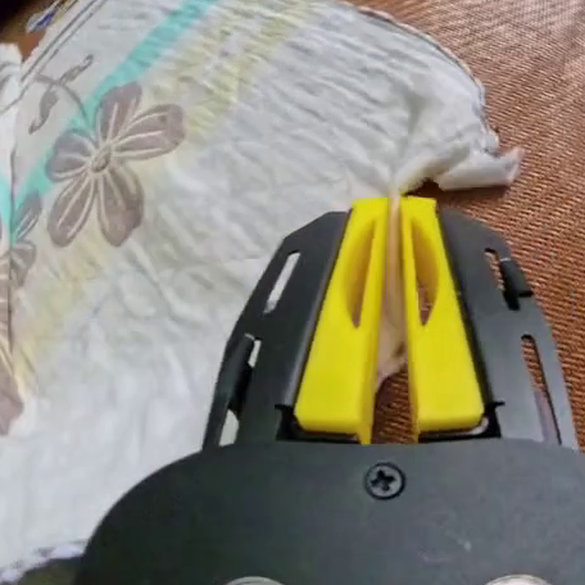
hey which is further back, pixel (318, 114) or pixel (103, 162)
pixel (103, 162)
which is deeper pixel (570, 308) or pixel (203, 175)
pixel (203, 175)
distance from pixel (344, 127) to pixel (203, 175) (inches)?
3.7
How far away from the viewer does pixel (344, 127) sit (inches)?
7.9
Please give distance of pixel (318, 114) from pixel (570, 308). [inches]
7.4
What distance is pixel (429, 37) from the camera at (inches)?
7.9
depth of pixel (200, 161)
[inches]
8.9
